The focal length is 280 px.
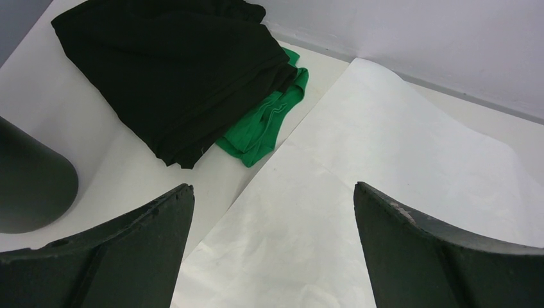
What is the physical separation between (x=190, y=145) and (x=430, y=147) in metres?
0.397

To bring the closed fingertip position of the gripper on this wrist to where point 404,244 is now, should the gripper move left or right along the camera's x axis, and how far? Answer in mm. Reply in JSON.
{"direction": "right", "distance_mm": 44}

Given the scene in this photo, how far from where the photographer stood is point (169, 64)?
1.256ft

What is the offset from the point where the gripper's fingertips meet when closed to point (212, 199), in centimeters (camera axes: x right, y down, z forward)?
(-8.2, 4.0, 21.4)

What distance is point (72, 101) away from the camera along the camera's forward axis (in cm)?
36.9

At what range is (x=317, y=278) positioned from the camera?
353 millimetres

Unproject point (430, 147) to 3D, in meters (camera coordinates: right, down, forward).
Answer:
(0.268, -0.012, 0.479)

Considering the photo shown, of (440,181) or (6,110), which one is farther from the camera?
(440,181)

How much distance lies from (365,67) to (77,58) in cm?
45.9

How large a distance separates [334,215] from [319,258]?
64mm

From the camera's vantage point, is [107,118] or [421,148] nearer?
[107,118]

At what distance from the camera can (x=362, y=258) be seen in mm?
377

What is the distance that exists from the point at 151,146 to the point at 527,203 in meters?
0.611

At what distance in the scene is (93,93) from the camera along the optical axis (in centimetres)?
38.0

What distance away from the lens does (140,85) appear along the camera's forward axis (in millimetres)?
366

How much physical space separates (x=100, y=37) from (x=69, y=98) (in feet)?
0.301

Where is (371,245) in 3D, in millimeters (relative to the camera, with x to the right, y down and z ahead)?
(41, 40, 121)

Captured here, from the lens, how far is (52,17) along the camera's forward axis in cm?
41.2

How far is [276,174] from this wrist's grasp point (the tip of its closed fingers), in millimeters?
242

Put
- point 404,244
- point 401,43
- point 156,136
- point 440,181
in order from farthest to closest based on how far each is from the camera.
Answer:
1. point 401,43
2. point 440,181
3. point 156,136
4. point 404,244

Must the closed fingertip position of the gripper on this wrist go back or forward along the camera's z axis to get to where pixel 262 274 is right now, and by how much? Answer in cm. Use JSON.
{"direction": "forward", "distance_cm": 19.1}

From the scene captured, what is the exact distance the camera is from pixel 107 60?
374 mm

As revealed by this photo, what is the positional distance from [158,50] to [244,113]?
0.144m

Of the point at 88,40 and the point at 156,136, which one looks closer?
the point at 156,136

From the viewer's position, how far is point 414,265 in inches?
3.29

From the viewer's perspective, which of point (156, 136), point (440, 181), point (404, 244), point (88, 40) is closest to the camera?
point (404, 244)

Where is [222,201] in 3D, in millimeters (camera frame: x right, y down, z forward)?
(-71, 62, 366)
